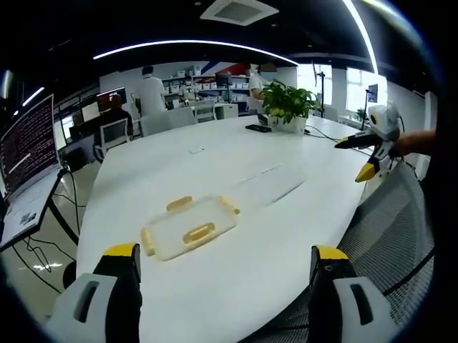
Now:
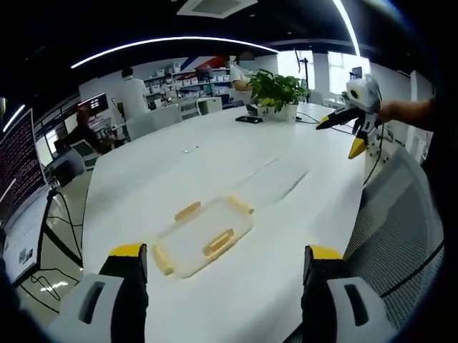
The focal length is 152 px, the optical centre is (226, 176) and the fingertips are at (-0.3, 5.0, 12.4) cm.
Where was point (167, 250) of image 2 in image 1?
[154, 234]
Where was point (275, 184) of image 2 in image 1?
[268, 190]
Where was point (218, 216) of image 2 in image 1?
[206, 212]
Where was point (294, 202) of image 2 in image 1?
[282, 209]
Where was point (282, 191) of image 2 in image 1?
[273, 197]
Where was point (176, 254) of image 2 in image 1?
[161, 240]
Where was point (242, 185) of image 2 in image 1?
[236, 187]
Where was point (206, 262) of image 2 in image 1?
[185, 249]
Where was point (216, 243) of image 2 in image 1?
[196, 233]
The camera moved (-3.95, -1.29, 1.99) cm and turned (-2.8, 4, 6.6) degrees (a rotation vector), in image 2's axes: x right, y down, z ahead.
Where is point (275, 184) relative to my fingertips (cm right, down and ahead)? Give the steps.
In image 1: (268, 190)
Lens distortion: too large to triangulate
Depth ~ 35.6 cm
Right of the camera ~ 12.1 cm
Down from the camera ~ 2.0 cm
From the fingertips = (right, down, depth) - fingertips = (12.1, 2.0, 35.6) - (-0.3, 5.0, 12.4) = (12.4, -3.0, 23.2) cm
Is that point where the fingertips would close? no
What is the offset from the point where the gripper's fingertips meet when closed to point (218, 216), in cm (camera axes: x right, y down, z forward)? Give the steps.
In image 1: (206, 212)
Lens distortion: small
With the camera's turn undone = (206, 212) rotated by (2.8, -4, -6.6) degrees = (199, 207)
Parallax in x = 199 - 218 = -19 px
Pixels from centre = 199 - 226 = -27 px
Depth = (focal length * move right - pixels from centre * move ahead) / parallax = (152 * (-3.95) - (-27) * 1.99) / (-19) = (-600.4 - (-53.73)) / (-19) = -546.67 / (-19) = 28.8 cm
Right of the camera ~ -1.5 cm
Down from the camera ~ 7.8 cm
From the fingertips = (right, down, depth) - fingertips = (-1.5, 7.8, 28.8) - (-0.3, 5.0, 12.4) = (-1.2, 2.8, 16.4) cm
Is that point where the fingertips would close? no
